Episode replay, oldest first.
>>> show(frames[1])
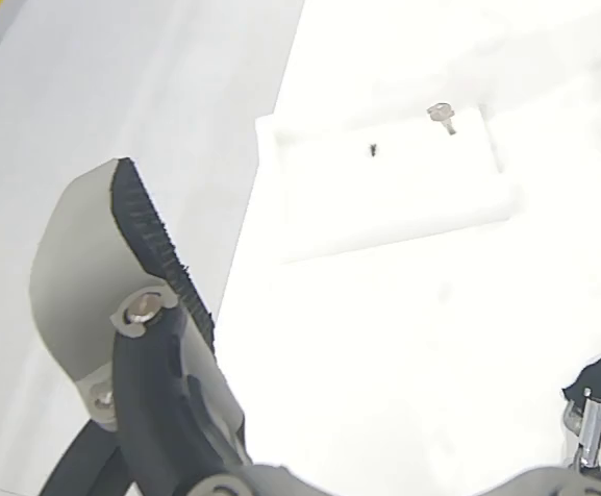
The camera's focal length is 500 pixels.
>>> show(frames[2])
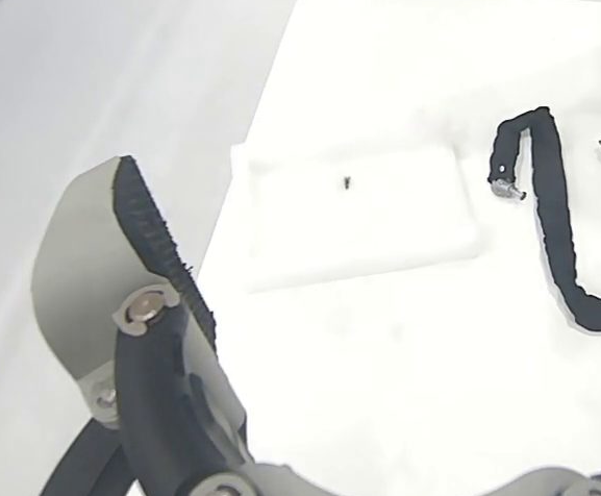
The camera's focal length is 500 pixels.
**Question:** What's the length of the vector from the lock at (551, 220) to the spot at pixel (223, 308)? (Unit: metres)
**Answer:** 0.35m

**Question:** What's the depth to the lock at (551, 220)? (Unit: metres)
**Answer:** 0.49m

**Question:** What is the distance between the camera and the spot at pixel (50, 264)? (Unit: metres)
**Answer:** 0.09m

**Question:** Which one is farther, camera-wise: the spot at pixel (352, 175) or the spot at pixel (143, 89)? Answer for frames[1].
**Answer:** the spot at pixel (143, 89)

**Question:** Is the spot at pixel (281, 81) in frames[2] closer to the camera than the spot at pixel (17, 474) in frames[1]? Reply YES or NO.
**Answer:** YES

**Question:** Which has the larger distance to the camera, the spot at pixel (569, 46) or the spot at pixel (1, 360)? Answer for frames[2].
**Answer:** the spot at pixel (1, 360)

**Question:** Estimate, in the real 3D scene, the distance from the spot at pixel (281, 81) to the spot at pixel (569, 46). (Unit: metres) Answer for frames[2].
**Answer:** 0.40m

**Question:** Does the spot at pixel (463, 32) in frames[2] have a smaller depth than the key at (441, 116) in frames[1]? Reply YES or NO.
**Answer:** NO

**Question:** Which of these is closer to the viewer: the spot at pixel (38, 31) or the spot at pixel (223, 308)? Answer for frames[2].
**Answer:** the spot at pixel (223, 308)

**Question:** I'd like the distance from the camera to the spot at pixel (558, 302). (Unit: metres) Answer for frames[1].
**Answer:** 0.44m

